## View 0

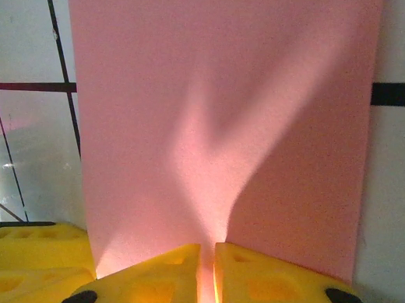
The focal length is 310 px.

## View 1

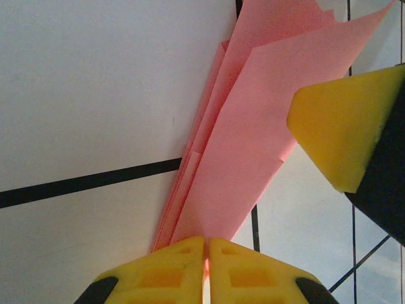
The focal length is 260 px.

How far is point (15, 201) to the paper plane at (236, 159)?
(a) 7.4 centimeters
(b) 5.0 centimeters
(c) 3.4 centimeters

a

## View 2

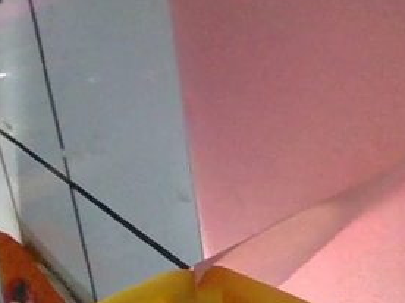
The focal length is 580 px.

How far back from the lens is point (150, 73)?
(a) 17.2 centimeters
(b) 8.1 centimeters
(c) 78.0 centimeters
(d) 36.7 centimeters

a

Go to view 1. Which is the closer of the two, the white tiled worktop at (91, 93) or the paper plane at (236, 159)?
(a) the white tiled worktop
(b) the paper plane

a

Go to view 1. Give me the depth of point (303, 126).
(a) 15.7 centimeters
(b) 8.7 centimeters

b

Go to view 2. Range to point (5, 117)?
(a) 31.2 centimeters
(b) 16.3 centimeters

a

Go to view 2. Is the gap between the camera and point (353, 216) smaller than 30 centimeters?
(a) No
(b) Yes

b

